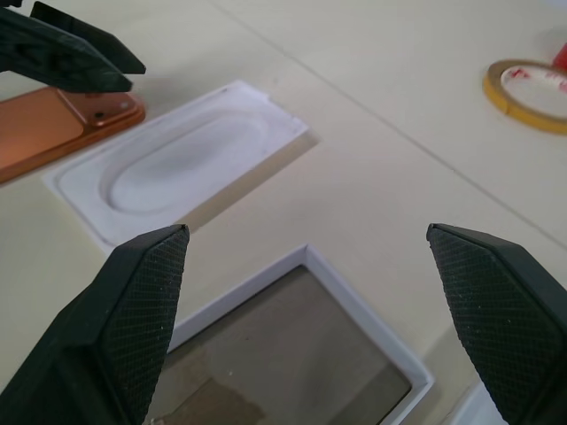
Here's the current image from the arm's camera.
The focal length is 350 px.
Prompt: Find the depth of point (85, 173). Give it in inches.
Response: Somewhere near 9.7 inches.

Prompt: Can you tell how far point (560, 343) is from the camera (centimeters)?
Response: Depth: 5.6 centimeters.

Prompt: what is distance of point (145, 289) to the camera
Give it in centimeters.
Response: Depth: 7.1 centimeters.

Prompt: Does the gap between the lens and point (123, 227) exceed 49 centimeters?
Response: no

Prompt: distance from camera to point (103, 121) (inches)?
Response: 10.5 inches, roughly.

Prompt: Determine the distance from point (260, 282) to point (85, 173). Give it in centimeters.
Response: That's roughly 15.1 centimeters.

